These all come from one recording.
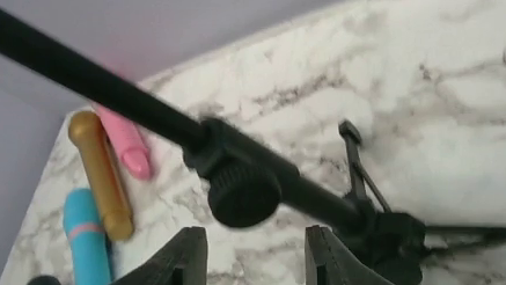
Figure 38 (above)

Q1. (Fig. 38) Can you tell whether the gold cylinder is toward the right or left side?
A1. Left.

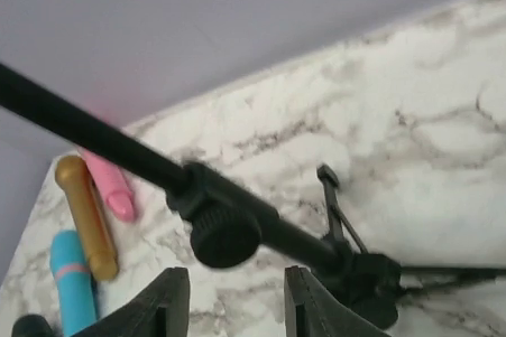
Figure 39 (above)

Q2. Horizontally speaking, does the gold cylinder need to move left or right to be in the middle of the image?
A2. Right.

